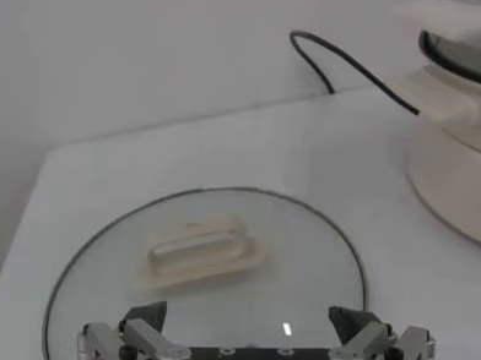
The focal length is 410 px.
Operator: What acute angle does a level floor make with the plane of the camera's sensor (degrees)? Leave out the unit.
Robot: 56
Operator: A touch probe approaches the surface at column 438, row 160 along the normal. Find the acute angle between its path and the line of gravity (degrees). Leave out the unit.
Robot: 89
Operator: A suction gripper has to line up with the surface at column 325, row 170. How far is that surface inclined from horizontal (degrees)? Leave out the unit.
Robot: 0
